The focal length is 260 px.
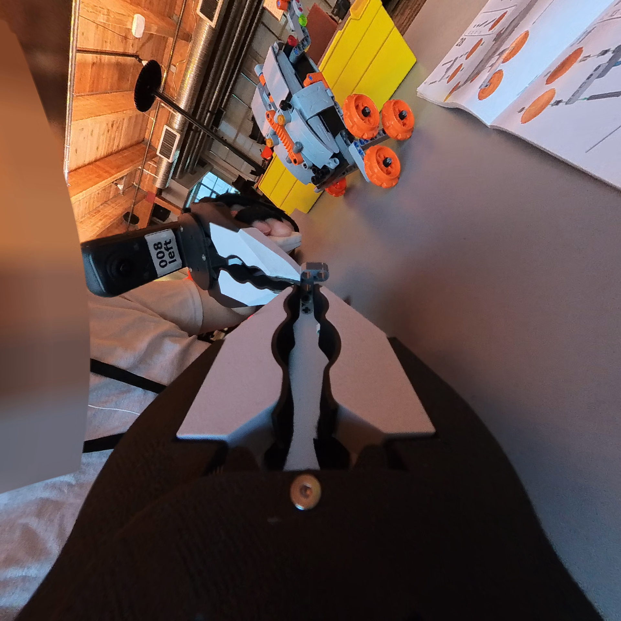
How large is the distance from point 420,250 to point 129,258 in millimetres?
230

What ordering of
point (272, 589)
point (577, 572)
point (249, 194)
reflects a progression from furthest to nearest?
point (249, 194) > point (577, 572) > point (272, 589)

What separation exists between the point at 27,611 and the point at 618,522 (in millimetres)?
124

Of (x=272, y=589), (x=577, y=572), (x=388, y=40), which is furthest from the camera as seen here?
(x=388, y=40)

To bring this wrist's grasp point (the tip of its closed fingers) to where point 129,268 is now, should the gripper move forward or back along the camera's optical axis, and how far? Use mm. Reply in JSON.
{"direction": "forward", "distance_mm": 67}

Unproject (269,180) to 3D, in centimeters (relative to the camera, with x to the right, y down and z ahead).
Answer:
(-7.0, -22.3, 44.6)

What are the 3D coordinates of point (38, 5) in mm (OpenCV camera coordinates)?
(-1944, -2185, 1863)

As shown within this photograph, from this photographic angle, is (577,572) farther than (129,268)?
No

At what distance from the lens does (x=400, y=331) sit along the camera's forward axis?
6.24 inches

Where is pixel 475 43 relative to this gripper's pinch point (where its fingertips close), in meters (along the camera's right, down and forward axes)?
(0.150, -0.227, 0.081)

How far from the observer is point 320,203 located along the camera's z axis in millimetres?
461

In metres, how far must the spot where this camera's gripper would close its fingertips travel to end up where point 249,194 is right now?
4.20

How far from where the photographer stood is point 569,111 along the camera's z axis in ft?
0.40

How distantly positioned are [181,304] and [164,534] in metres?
0.43

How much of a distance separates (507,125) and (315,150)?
161 millimetres

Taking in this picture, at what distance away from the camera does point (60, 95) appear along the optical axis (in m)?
2.21

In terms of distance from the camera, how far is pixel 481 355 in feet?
0.37

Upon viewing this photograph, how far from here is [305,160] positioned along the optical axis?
26.6 centimetres

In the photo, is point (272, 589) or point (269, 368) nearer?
point (272, 589)

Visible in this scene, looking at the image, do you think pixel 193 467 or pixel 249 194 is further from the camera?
pixel 249 194

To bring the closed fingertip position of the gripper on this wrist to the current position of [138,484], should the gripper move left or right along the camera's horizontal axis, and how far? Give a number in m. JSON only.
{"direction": "left", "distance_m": 0.035}

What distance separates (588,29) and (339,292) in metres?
0.21

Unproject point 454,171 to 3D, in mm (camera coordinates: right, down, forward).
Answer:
(101, -98, 183)

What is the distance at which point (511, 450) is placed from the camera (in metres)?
0.09

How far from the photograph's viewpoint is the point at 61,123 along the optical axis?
2343mm

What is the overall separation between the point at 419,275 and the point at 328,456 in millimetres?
128

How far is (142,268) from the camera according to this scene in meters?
0.23
